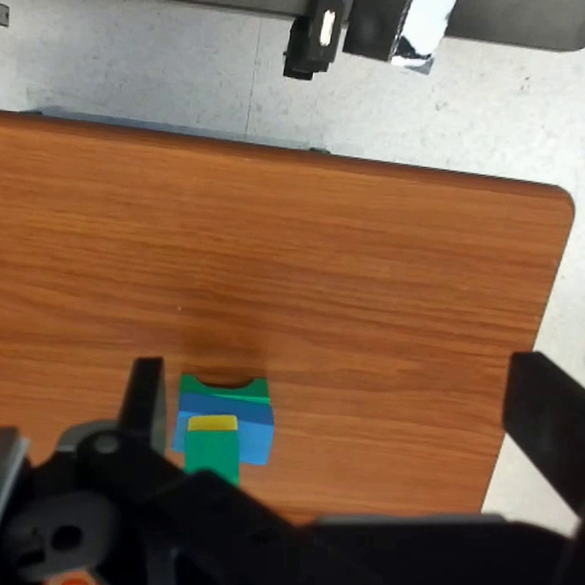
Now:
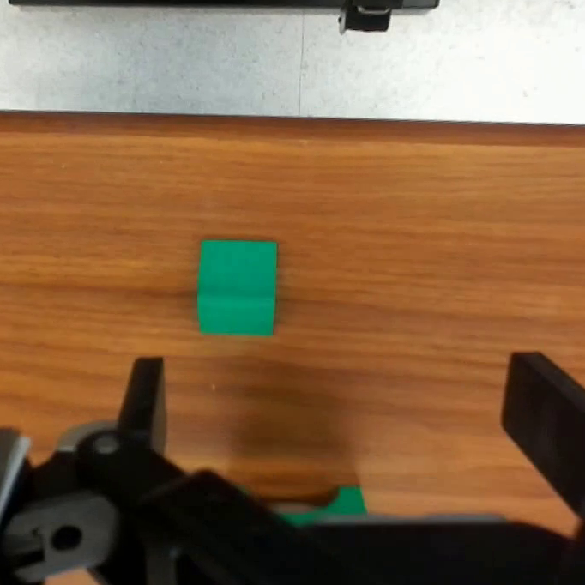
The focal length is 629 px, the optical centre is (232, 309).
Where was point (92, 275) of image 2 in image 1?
[108, 230]
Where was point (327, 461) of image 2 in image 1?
[247, 361]
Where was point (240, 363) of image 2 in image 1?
[198, 293]
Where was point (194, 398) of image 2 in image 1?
[165, 314]
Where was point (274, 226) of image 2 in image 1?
[226, 210]
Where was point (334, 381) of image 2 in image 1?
[255, 308]
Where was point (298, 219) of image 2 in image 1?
[241, 206]
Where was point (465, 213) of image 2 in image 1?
[339, 212]
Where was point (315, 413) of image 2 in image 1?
[242, 328]
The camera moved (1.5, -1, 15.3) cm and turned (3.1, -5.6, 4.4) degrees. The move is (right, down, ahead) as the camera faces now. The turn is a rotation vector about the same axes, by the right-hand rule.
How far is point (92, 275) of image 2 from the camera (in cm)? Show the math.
Match in image 1: (108, 230)
Lens distortion: small
Without the rotation = (108, 230) rotated by (-3.1, 5.6, -4.4) degrees = (167, 272)
Shift in x = 167 - 92 = 75 px
Pixels from centre = 167 - 232 = -65 px
Depth = (focal length * move right - pixels from centre * move ahead) / shift = (629 * 1.5 - (-65) * 15.3) / 75 = (943.5 - (-994.5)) / 75 = 1938 / 75 = 25.8 cm
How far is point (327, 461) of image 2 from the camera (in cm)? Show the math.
Match in image 1: (247, 361)
Lens distortion: small
Without the rotation = (247, 361) rotated by (-3.1, 5.6, -4.4) degrees = (314, 392)
Shift in y = 392 - 461 = -69 px
Pixels from centre = 392 - 309 = 83 px
Depth = (focal length * move down - pixels from centre * move ahead) / shift = (629 * (-1) - 83 * 15.3) / (-69) = (-629 - 1269.9) / (-69) = -1898.9 / (-69) = 27.5 cm
